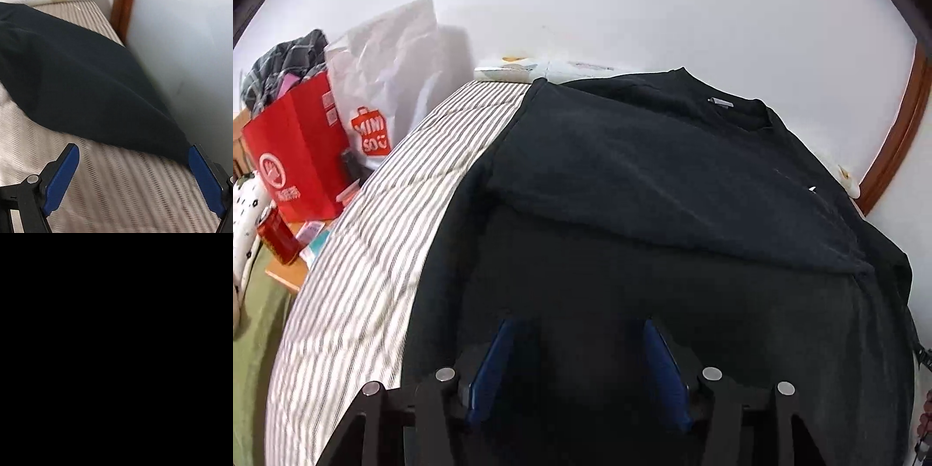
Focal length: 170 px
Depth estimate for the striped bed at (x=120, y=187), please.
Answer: Maybe 13.7 cm.
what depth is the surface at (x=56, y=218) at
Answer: 11.2 cm.
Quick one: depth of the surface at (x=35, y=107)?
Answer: It's about 16.5 cm away.
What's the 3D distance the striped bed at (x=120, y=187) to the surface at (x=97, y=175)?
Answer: Around 2.4 cm.
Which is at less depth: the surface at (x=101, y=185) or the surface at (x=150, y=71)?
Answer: Closer: the surface at (x=101, y=185)
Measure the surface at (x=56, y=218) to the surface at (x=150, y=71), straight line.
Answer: ~38.2 cm
